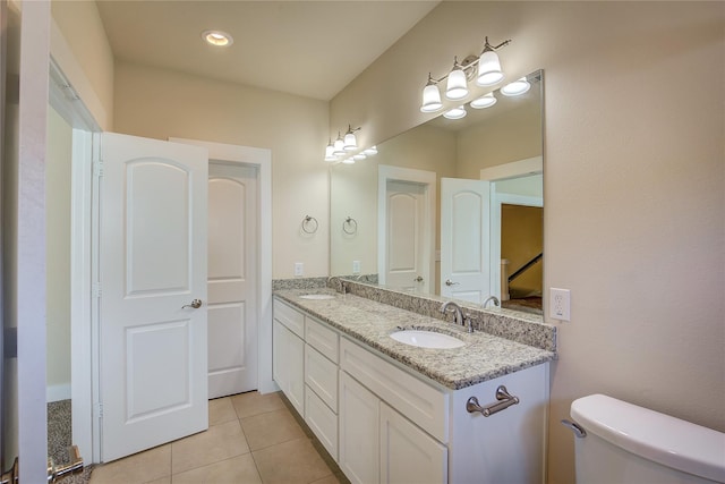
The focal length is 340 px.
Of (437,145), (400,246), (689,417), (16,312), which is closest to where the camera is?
(16,312)

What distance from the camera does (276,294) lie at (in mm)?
2814

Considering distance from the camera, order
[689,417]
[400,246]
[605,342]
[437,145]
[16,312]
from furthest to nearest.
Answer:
[400,246]
[437,145]
[605,342]
[689,417]
[16,312]

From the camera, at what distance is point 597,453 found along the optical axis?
3.27ft

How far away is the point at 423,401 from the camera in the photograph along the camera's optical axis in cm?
120

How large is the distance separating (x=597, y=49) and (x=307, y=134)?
231cm

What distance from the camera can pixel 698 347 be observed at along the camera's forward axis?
0.98 m

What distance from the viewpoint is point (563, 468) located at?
131 centimetres

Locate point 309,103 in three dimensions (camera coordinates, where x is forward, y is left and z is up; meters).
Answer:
(3.09, 0.47, 1.24)

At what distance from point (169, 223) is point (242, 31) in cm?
128

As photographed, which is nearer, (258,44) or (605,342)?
(605,342)

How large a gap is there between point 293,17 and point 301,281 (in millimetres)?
1941

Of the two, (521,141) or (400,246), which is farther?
(400,246)

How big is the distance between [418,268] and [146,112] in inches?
87.7

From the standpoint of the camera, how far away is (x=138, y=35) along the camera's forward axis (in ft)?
7.09

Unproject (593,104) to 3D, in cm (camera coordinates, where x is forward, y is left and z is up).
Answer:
(122, -81, 48)

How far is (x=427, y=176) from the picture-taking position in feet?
6.91

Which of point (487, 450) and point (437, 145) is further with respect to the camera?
point (437, 145)

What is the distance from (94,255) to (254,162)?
4.26 ft

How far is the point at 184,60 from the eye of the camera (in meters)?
2.45

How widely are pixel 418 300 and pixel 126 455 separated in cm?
197

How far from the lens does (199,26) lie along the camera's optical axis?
2084 millimetres

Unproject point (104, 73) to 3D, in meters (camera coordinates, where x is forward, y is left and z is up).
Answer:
(2.10, 1.57, 1.03)
